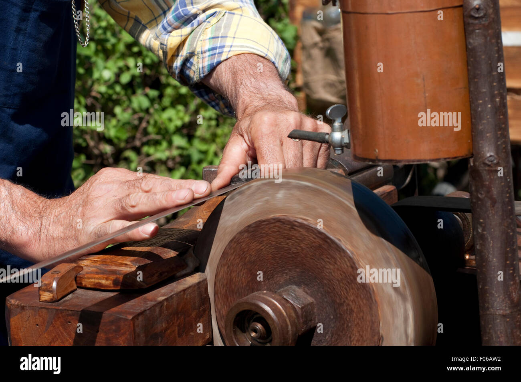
(1) please estimate depth for the grinding wheel near 314,266
Tell me briefly.
Solution: Maybe 81.6 centimeters.
(2) please estimate depth for the metal water valve near 328,138
Tell me briefly.
Solution: Maybe 83.6 centimeters.
(3) please estimate depth for the rusty metal bolt near 270,318
Tell me briefly.
Solution: Maybe 79.7 centimeters.
(4) please estimate depth for the wooden base block near 115,316
Tell me briefly.
Solution: Maybe 80.3 centimeters.
(5) please estimate depth for the point at 233,83
Tell me briefly.
Solution: Maybe 118.3 centimeters.
(6) please estimate depth for the point at 26,146
Tell me briefly.
Solution: Maybe 121.3 centimeters.
(7) Which is more close to camera, the point at 197,314 or the point at 37,78? Answer in a sentence.
Solution: The point at 197,314 sits closer.
(8) Could you work out the distance between the rusty metal bolt near 270,318 and the metal water valve near 328,138? Tell me briefly.
Solution: About 17.8 centimeters.
